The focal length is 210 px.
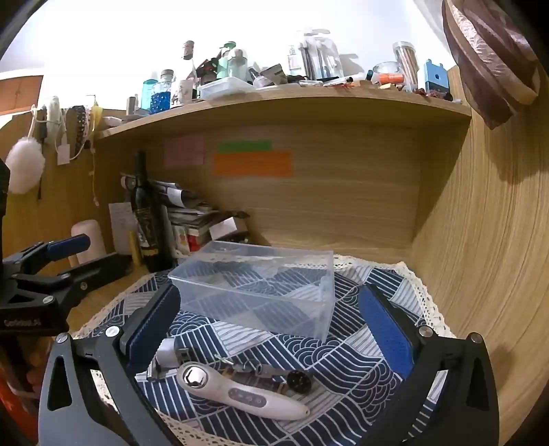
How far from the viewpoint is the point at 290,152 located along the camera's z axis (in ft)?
1.52

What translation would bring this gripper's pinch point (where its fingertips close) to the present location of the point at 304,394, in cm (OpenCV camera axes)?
(3.9, 15.4, 5.7)

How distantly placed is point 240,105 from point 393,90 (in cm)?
21.5

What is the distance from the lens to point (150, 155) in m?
0.56

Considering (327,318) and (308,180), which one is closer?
(327,318)

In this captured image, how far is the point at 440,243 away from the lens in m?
0.29

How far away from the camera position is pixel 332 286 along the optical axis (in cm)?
27.7

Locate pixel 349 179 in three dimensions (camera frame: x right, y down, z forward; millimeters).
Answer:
(180, -110, 447)

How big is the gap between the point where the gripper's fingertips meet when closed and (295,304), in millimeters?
144

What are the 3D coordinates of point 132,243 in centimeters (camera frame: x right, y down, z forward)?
(-34.9, 3.9, 45.9)

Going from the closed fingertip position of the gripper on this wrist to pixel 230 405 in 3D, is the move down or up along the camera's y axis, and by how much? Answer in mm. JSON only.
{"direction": "down", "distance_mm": 158}

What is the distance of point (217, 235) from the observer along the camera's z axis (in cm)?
49.3

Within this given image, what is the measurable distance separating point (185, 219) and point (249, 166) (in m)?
0.20

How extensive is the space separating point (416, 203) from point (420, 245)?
4.04 inches

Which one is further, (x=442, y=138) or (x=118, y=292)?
(x=118, y=292)

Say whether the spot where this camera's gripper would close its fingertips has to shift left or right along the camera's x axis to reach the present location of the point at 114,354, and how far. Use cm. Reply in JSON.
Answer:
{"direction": "left", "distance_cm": 5.3}

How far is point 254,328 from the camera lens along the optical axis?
29.7 centimetres

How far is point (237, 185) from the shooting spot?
0.52 meters

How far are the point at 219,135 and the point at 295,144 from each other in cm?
19.5

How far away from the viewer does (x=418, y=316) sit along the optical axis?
0.916 feet

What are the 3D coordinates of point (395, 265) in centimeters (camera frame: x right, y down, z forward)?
(29.8, 8.7, 43.5)

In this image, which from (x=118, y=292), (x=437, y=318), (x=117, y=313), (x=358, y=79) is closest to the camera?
(x=358, y=79)

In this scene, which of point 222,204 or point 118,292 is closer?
point 118,292

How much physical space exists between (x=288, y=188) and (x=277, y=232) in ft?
0.38

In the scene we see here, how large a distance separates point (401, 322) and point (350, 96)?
0.26 m

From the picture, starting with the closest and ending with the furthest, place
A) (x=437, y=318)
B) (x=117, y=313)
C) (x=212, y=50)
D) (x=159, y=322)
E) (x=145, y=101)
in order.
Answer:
(x=159, y=322)
(x=437, y=318)
(x=117, y=313)
(x=145, y=101)
(x=212, y=50)

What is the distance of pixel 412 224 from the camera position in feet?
1.41
